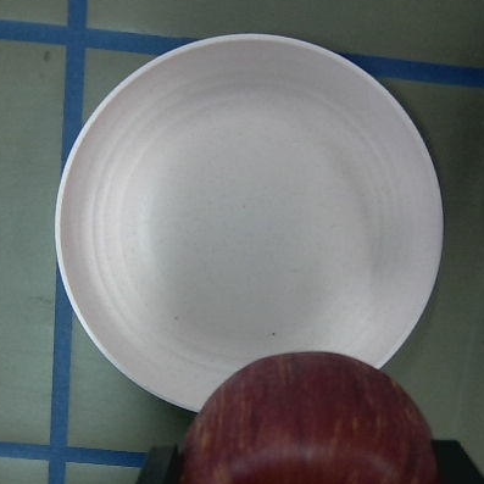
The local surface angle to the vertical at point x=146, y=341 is 59°.
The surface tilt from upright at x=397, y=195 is 48°.
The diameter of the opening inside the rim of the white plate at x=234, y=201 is 0.186 m.
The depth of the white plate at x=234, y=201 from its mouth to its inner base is 0.024 m.
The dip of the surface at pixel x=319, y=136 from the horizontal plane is 12°.
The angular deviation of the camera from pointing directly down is 8°.
